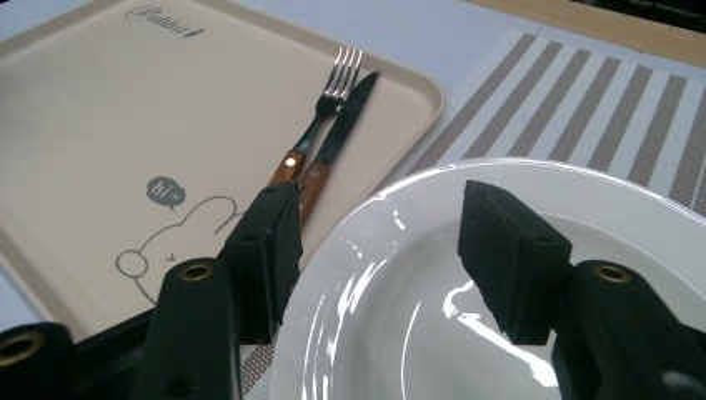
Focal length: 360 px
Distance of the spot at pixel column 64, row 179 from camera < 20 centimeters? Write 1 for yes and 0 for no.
0

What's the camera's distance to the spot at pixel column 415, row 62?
30.1 centimeters

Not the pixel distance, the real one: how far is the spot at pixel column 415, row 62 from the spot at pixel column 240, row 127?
15.2 centimeters

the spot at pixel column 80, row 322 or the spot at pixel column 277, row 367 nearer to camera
the spot at pixel column 277, row 367

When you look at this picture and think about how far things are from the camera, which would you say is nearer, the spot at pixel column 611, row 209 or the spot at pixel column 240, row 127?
the spot at pixel column 611, row 209

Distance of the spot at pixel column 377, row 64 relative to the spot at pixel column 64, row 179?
23.8 centimeters

